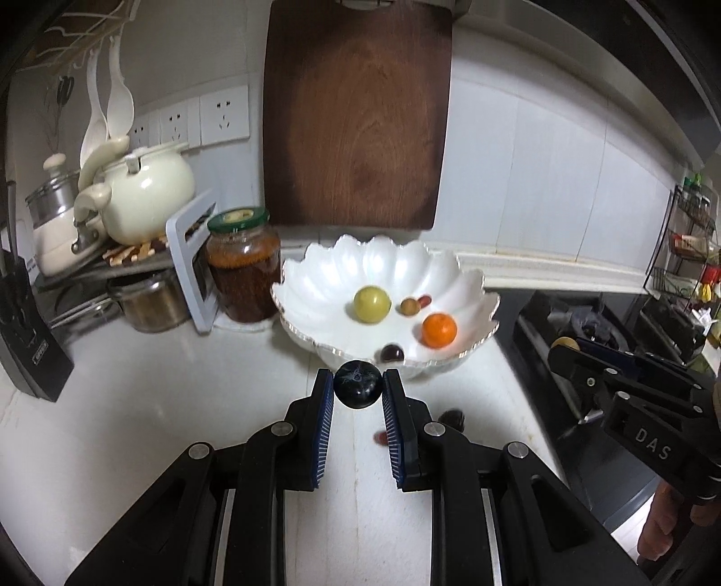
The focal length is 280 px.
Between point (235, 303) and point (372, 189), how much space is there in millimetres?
257

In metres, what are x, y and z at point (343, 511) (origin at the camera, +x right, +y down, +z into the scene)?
(-0.012, 0.170, 0.184)

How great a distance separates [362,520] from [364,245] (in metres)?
0.39

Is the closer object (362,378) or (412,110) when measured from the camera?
(362,378)

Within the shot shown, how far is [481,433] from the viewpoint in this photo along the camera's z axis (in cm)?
24.4

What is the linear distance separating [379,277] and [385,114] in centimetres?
26.0

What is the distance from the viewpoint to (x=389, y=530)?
170 millimetres

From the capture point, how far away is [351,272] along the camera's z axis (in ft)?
1.45

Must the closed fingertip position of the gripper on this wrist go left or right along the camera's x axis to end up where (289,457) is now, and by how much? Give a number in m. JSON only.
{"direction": "left", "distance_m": 0.018}

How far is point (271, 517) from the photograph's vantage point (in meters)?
0.04

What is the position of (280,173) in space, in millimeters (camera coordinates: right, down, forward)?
(-115, -198, 369)

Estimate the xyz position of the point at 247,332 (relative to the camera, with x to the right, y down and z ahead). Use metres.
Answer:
(-0.151, 0.036, 0.360)

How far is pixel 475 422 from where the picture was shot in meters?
0.26

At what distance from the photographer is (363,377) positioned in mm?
119

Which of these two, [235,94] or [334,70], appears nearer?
[334,70]

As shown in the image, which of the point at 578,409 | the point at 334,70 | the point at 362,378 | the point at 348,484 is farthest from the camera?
the point at 334,70

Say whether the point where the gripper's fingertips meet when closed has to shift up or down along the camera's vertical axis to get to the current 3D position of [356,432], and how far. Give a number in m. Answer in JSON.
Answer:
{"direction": "down", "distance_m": 0.087}

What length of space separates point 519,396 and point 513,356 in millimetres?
66

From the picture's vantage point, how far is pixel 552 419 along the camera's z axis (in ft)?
0.80

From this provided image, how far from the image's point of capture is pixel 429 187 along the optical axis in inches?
15.25

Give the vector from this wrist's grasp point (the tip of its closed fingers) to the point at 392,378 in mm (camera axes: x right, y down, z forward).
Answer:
(15, -5, -18)

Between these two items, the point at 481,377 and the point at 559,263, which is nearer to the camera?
the point at 481,377

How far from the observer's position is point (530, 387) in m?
0.29

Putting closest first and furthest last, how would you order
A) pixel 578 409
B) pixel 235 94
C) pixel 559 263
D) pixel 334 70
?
1. pixel 578 409
2. pixel 334 70
3. pixel 235 94
4. pixel 559 263

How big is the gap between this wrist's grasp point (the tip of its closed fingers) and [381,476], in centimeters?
14.4

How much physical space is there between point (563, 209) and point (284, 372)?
23.69 inches

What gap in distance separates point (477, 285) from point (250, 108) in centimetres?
43.3
